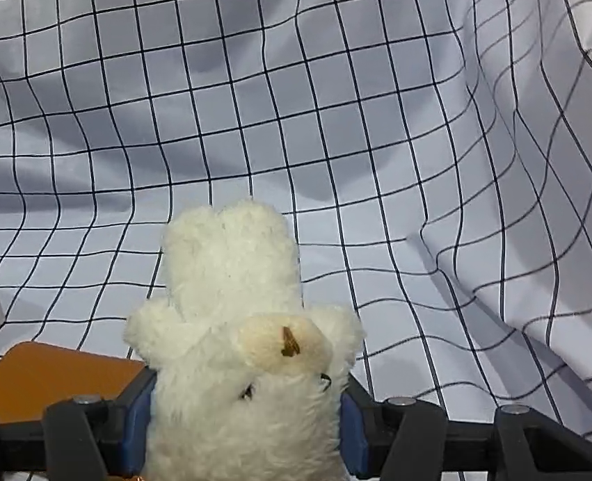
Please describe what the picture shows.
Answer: A white plush bear lies upside down in the view between the two jaws of a gripper, on a white cloth with a dark grid pattern, with a flat orange-brown object to its left.
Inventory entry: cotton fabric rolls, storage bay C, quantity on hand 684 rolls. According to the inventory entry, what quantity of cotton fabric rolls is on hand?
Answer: The quantity on hand is 684 rolls.
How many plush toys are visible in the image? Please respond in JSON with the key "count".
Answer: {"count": 1}
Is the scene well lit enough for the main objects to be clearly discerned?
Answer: Yes, the scene is adequately lit and the main objects are clearly discernible.
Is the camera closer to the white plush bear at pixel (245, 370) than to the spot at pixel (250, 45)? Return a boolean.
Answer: true
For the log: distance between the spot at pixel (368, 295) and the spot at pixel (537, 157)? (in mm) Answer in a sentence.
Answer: As the crow flies, the spot at pixel (368, 295) to the spot at pixel (537, 157) is 138 millimeters.
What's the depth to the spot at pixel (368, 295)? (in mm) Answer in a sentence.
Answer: From the viewpoint of this photo, the spot at pixel (368, 295) is 332 millimeters away.
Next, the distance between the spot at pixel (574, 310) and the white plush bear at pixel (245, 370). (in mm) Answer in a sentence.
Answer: Measured in 3D, the distance from the spot at pixel (574, 310) to the white plush bear at pixel (245, 370) is 181 millimeters.
